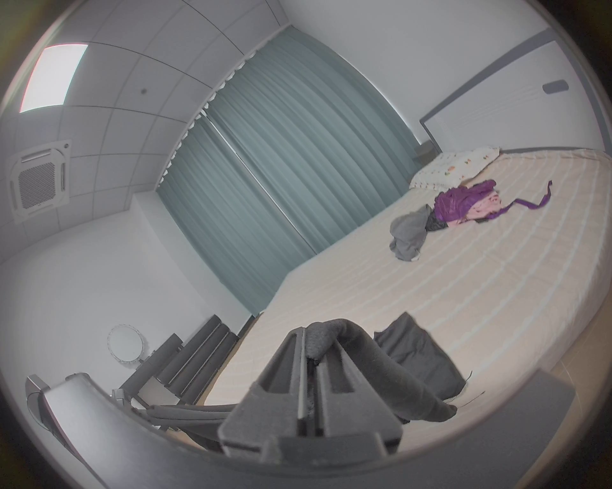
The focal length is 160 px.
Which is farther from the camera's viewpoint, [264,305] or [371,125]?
[264,305]

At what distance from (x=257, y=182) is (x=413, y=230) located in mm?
1778

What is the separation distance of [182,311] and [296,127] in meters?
2.903

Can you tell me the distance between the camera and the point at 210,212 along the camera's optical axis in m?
2.158

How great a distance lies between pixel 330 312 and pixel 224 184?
2.064 meters

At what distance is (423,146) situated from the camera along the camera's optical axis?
128.3cm

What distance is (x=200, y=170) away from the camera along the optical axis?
1970mm

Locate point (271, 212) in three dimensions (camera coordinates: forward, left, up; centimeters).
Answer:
(197.0, 41.4, 39.1)

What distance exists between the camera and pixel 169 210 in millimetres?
2336

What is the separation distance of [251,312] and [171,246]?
1.735m

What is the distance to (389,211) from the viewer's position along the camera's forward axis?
1251mm

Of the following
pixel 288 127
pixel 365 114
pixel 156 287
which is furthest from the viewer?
pixel 156 287

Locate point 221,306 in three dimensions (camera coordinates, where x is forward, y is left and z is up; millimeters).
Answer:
(2337, 1335, -976)

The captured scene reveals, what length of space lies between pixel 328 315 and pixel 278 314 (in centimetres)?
47.2

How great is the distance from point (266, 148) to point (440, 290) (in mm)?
2008

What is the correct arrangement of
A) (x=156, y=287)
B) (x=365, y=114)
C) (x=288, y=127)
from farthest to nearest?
(x=156, y=287) → (x=288, y=127) → (x=365, y=114)

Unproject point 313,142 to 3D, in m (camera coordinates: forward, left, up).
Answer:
(1.604, -0.081, 1.100)

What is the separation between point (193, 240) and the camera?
2.415 metres

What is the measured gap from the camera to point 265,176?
1.833 metres

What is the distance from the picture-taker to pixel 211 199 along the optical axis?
6.832ft

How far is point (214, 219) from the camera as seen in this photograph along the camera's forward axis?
7.163 feet

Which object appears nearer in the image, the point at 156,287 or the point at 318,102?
the point at 318,102

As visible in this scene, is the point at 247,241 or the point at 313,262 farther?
the point at 247,241
